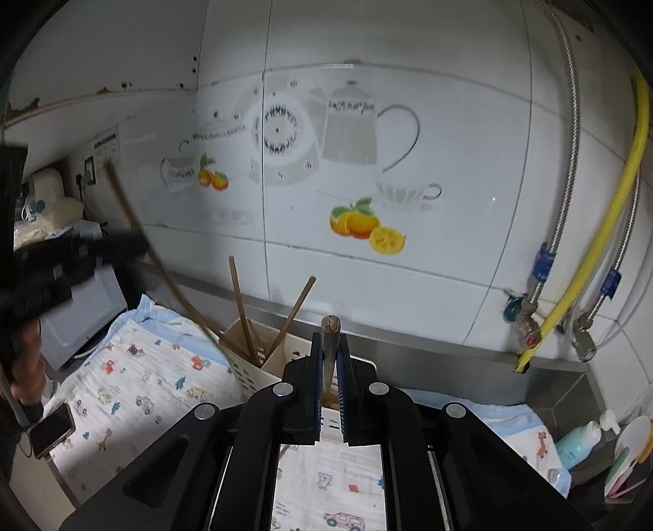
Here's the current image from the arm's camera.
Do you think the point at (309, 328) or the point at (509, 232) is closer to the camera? The point at (509, 232).
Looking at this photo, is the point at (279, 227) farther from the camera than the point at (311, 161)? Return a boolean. True
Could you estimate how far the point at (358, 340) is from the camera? 37.4 cm.
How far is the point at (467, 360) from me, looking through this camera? 33.0 cm.
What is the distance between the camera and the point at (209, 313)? 46.1 cm.
